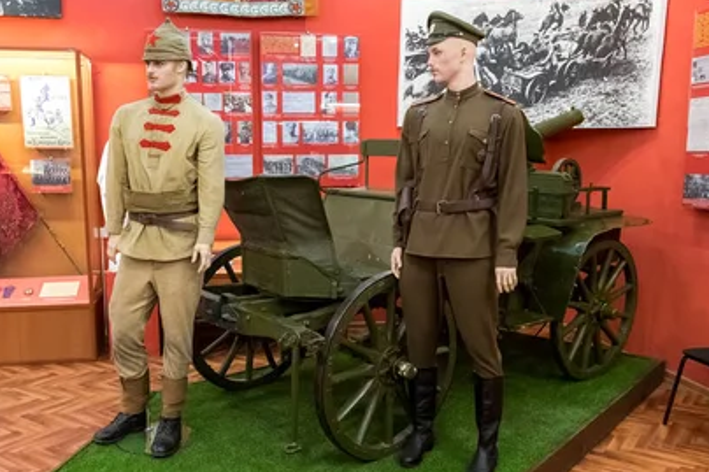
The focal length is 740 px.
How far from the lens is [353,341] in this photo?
10.8 ft

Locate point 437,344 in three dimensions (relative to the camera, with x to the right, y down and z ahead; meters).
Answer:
(0.37, 0.48, 3.28)

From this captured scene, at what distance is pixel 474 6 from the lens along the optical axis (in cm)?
572

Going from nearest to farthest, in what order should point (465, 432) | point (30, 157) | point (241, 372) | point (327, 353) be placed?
point (327, 353) < point (465, 432) < point (241, 372) < point (30, 157)

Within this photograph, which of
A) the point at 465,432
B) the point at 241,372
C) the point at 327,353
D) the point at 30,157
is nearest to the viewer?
the point at 327,353

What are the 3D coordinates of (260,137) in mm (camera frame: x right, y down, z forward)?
(-713, -742, 5630)

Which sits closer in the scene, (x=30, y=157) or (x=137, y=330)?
(x=137, y=330)

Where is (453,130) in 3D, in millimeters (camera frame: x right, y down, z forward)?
(390, -415, 2970)

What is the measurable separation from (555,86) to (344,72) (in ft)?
5.10

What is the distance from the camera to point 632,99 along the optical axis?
16.6 ft

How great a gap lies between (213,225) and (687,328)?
3.24 metres

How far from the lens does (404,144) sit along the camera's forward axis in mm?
3193

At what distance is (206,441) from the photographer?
3418mm

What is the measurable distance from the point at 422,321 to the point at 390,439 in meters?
0.59

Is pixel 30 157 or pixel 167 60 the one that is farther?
pixel 30 157

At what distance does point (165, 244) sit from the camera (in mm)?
3134

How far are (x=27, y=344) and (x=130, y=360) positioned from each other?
1992mm

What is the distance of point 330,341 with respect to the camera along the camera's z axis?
296 centimetres

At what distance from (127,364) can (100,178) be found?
2.05 metres

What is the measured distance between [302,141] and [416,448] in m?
3.03

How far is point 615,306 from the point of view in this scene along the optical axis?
511 centimetres

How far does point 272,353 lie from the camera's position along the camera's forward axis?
4.55 m

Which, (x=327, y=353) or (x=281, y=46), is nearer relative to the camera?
(x=327, y=353)
